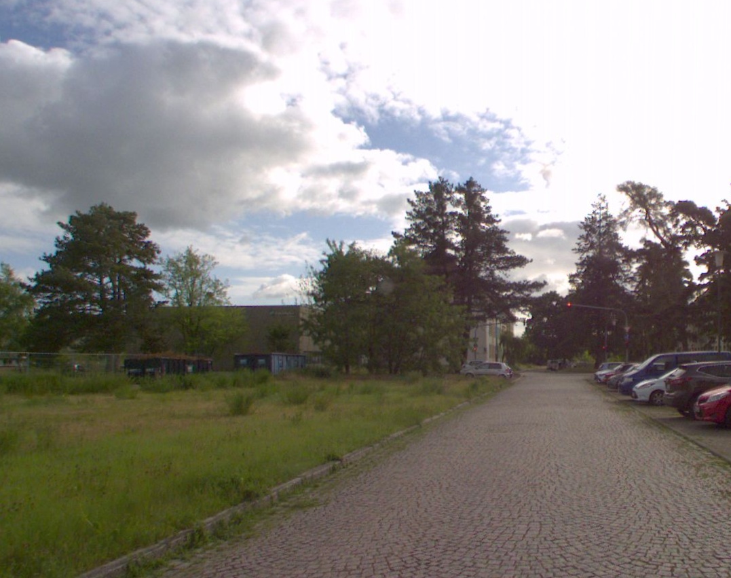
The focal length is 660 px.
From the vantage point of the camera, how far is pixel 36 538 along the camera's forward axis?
6016mm

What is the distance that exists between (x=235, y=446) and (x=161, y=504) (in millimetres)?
4844

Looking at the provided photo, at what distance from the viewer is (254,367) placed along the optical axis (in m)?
44.6

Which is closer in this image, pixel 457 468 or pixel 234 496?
pixel 234 496

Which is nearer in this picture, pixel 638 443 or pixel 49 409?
pixel 638 443

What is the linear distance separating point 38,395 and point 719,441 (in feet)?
85.9

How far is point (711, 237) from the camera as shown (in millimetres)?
45377

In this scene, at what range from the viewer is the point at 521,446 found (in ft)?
38.0

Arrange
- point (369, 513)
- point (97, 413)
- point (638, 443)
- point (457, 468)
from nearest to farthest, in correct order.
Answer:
1. point (369, 513)
2. point (457, 468)
3. point (638, 443)
4. point (97, 413)

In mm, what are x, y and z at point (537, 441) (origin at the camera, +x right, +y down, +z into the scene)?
(3350, 2910, 12247)

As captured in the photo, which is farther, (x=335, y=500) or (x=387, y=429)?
(x=387, y=429)

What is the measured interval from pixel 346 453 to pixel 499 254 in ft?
198

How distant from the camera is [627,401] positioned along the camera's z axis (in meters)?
25.0

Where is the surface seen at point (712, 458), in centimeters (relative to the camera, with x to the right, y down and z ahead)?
(569, 274, 968)

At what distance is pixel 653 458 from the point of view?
31.3ft

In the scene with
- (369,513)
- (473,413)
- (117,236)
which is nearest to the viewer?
(369,513)

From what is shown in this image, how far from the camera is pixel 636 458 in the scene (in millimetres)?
9494

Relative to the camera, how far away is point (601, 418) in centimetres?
1710

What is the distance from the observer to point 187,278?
3332 inches

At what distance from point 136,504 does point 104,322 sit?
241ft

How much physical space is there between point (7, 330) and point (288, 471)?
3289 inches

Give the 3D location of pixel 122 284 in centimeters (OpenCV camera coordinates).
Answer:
(-2440, -2, 7975)

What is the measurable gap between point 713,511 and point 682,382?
11.3 meters
